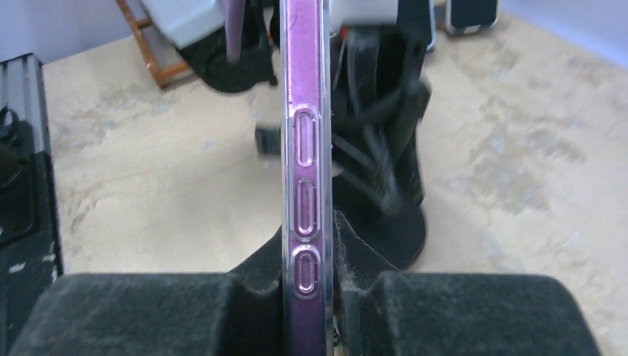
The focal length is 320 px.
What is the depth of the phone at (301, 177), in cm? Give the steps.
Physical span: about 1.2 cm
Opposite edges: (283, 178), (331, 177)
Apparent span = sqrt((331 - 283)^2 + (178 - 177)^2) = 48 px
Depth = focal length * physical span / apparent span = 320 * 1.2 / 48 = 8.0 cm
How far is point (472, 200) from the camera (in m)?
0.33
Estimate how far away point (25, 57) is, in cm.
54.4
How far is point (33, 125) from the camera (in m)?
0.44
